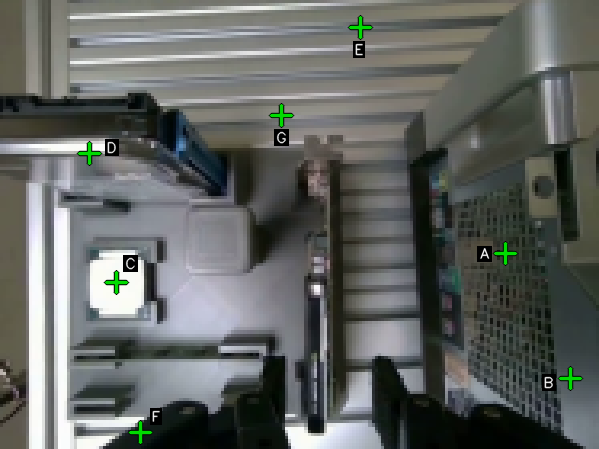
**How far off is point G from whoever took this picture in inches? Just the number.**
12.1

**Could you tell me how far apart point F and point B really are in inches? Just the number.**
6.1

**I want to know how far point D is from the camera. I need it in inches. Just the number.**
6.1

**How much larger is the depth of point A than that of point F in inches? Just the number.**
4.0

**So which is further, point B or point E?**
point E

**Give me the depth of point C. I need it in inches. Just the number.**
10.9

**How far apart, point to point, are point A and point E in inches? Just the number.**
9.0

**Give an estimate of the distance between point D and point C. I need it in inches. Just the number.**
5.9

